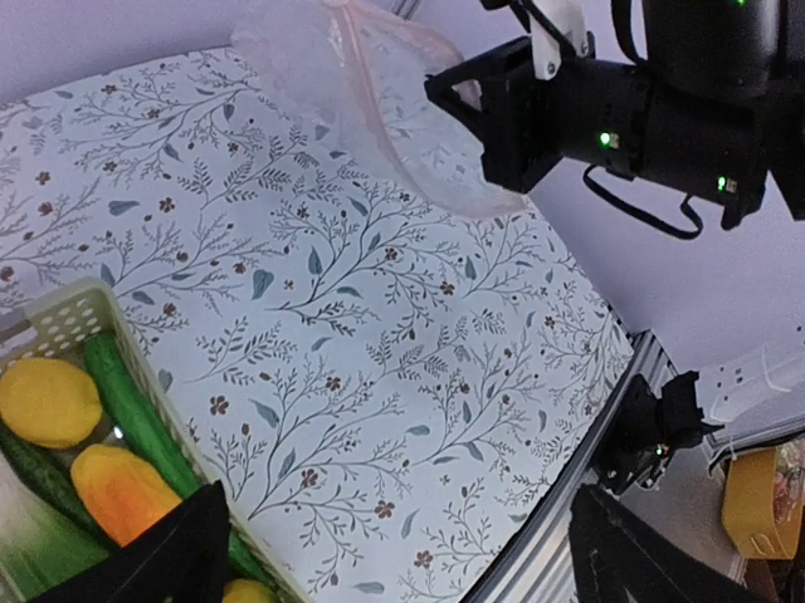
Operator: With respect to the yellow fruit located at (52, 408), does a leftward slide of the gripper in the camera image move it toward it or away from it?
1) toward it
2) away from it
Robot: 1) toward it
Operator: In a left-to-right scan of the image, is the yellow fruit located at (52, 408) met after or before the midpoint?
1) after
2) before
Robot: 2) before
